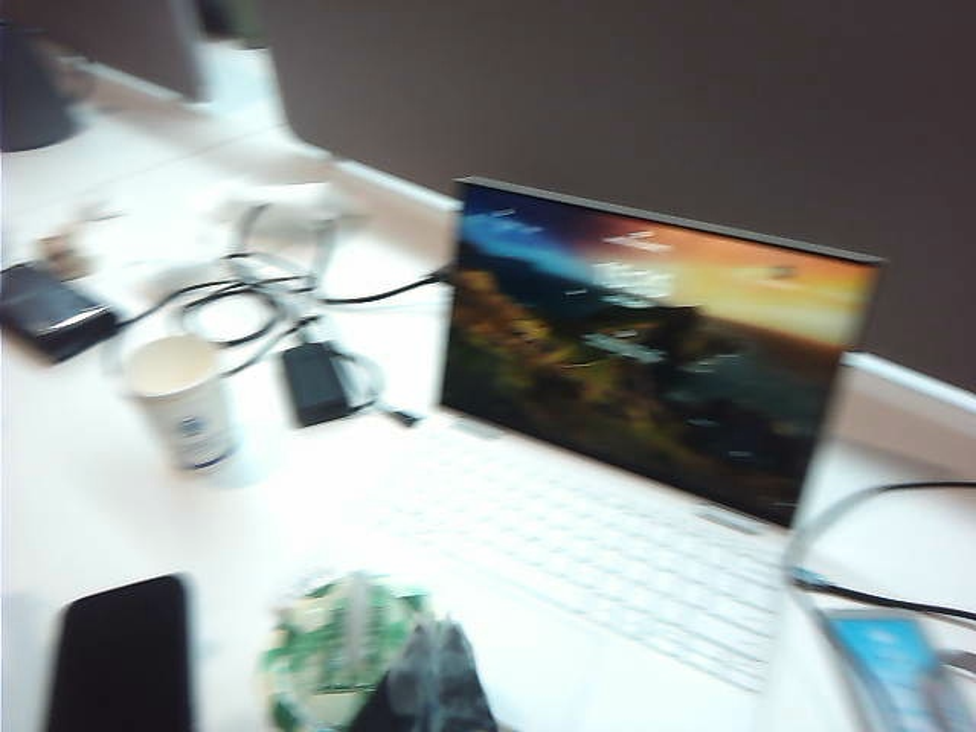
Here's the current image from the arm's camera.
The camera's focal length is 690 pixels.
Going from the top of the image toward the bottom, which do you get to later: the black power brick located at <316, 388> or the white laptop?

The white laptop.

If tape were laid horizontally from the left edge of the picture, which would it reach using less tape, the black phone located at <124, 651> or the white laptop?

The black phone.

If you scatter-plot the objects' pixel coordinates on matplotlib's default y-up axes without inverting them, which of the paper cup or the white laptop is plotted higher?

The white laptop.

Ranking the objects by how close they appear to the image's bottom edge, closest first, does the black phone rank above the paper cup?

Yes.

To set a block down between the white laptop and the black power brick located at <316, 388> in the image, which side of the black power brick located at <316, 388> should it go on, left or right?

Right.

If this photo were rotated 180 degrees, which side of the black power brick located at <316, 388> would the black phone be on: left or right?

Right.

